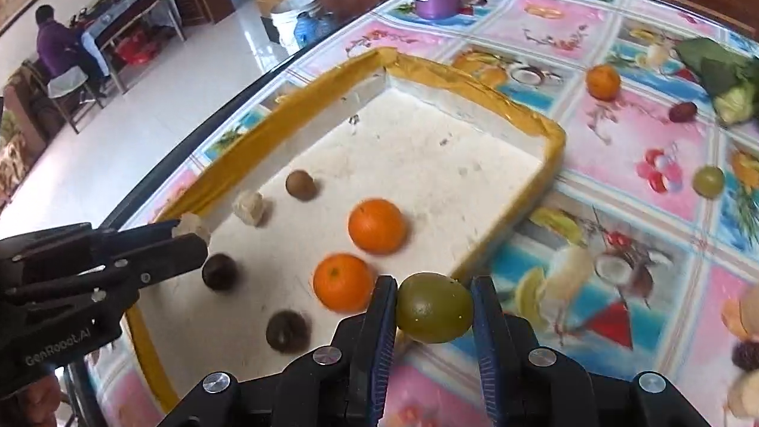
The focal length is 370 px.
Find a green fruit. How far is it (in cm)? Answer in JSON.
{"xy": [433, 306], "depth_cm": 11.0}
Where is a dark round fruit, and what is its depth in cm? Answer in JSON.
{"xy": [288, 330], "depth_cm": 18.5}
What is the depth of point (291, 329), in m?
0.19
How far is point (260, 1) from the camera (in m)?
2.01
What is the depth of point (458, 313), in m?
0.11
